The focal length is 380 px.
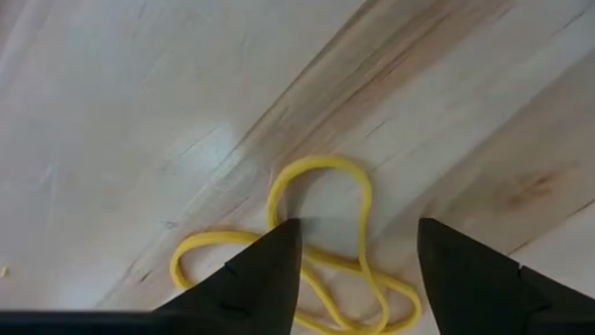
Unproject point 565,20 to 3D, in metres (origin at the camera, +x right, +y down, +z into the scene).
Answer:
(0.055, -0.030, 0.073)

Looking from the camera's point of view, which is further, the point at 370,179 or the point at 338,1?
the point at 370,179

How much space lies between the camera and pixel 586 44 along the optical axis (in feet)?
0.25

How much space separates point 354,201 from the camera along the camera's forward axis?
10.2 cm

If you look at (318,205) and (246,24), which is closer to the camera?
(246,24)

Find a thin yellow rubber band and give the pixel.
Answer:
(323, 259)

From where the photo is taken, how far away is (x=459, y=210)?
0.10 meters

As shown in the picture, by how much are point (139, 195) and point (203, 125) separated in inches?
1.17

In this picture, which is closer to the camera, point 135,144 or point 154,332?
point 154,332

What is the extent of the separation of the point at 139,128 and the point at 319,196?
0.05 metres

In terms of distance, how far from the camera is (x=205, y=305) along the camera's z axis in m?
0.06

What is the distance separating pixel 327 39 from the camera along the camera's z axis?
0.08 metres

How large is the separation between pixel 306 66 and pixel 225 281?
0.05m

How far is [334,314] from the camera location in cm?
12.6

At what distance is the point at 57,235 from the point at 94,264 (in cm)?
1.4

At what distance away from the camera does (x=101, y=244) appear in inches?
4.58

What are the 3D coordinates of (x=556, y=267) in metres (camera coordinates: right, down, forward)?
(0.081, 0.032, 0.111)

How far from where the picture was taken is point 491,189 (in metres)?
0.10
